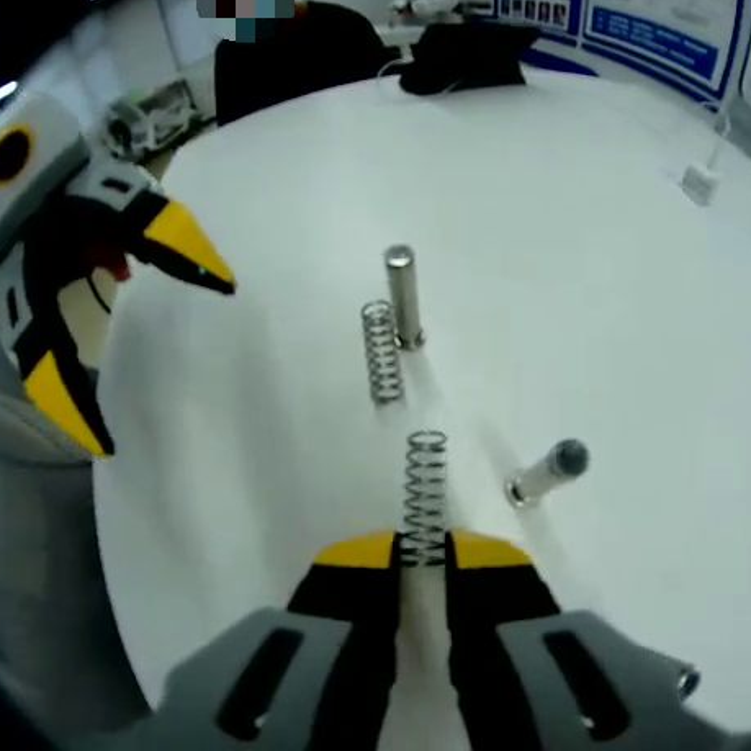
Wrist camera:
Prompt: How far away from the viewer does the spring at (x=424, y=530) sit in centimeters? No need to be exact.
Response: 13 cm

